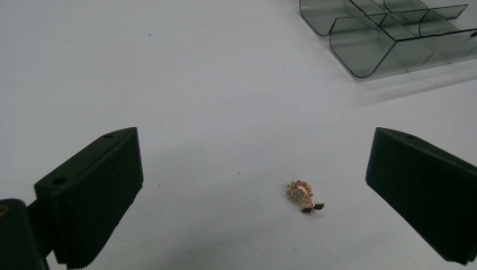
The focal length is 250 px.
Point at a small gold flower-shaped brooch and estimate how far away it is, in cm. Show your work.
Location: (298, 188)
Opposite edges: (291, 183), (317, 210)
Size in pixels = √((317 - 291)² + (210 - 183)²) = 37 px
Real size ≈ 2.0 cm
Distance from the camera = focal length · real size / size in pixels = 250 · 2.0 / 37 = 13.5 cm
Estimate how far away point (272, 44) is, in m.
0.227
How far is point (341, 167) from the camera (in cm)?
16.1
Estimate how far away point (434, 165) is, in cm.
6.7
